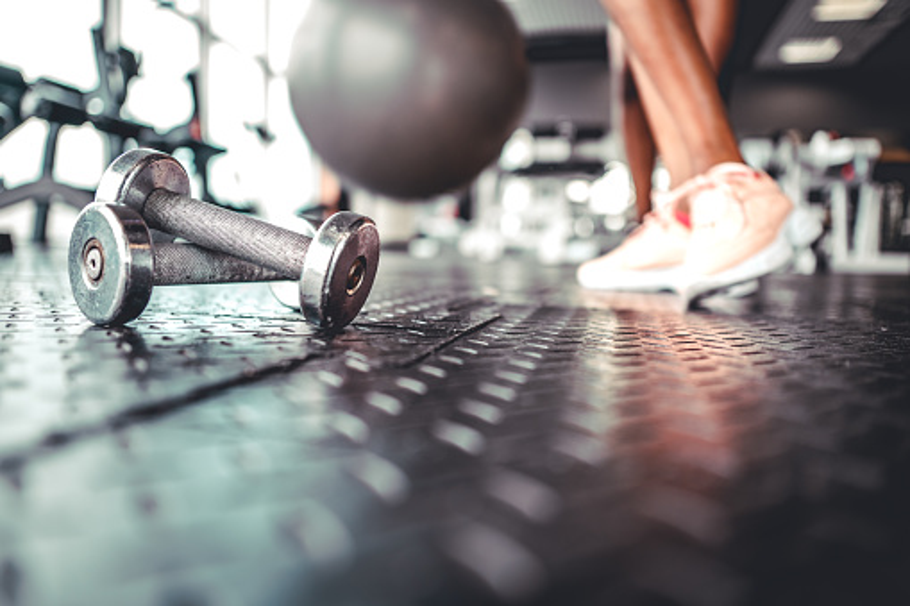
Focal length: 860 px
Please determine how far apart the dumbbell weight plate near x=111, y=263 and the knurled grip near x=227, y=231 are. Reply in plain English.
It's about 85 mm.
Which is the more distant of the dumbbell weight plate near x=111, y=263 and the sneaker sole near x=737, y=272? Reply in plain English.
The sneaker sole is the more distant one.
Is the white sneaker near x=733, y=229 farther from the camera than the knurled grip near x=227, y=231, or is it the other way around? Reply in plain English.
The white sneaker is more distant.
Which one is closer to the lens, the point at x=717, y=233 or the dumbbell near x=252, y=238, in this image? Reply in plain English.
Closer: the dumbbell near x=252, y=238
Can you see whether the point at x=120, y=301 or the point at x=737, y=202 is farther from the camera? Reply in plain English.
The point at x=737, y=202 is the farther one.
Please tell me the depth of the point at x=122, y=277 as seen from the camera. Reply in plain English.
It's about 570 mm away.
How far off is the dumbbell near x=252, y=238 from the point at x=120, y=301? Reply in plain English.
They're about 100 mm apart.
